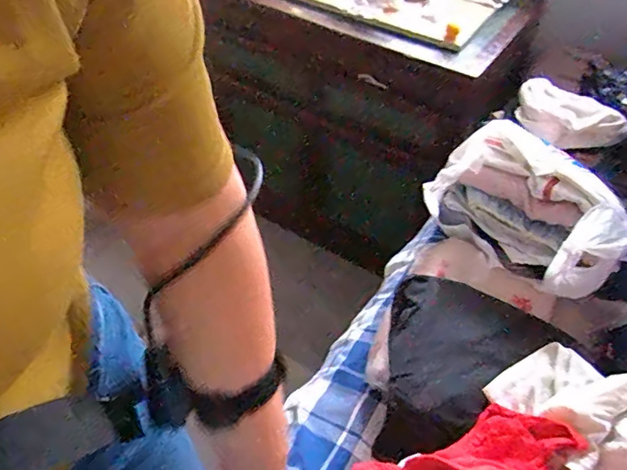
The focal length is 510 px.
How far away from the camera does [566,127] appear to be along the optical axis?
905mm

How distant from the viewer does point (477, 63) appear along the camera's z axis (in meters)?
1.07

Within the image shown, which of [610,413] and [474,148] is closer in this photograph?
[610,413]

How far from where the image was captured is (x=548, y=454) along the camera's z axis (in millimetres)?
499

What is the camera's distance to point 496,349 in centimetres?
61.1

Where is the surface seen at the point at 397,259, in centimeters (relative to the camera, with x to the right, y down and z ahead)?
(14.4, 4.2, 87.0)

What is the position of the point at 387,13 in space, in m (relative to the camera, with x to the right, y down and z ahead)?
(0.157, -0.466, 1.067)

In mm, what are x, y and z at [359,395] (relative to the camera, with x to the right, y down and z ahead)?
(59, 200, 635)

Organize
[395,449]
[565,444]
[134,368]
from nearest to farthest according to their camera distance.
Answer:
[134,368]
[565,444]
[395,449]

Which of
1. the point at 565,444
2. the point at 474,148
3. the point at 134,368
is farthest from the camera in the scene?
the point at 474,148

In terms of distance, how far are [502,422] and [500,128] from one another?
1.360ft

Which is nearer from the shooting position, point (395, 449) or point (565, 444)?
point (565, 444)

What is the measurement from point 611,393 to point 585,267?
0.606ft

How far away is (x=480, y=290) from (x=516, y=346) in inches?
4.20

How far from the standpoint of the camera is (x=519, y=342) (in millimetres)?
628

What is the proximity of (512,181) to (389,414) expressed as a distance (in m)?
0.37

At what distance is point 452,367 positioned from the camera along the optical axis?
59.3 cm

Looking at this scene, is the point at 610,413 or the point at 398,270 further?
the point at 398,270

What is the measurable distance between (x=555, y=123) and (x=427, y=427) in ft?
2.06

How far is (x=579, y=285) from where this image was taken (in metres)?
0.67

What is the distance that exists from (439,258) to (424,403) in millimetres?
224

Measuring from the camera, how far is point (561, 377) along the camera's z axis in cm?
57.7

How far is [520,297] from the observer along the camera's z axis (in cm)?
69.8
